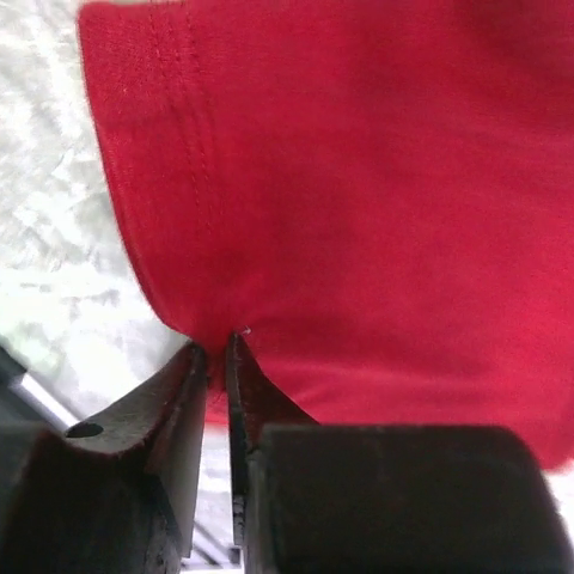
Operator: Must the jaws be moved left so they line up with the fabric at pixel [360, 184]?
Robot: No.
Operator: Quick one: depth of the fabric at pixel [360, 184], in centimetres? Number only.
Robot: 12.2
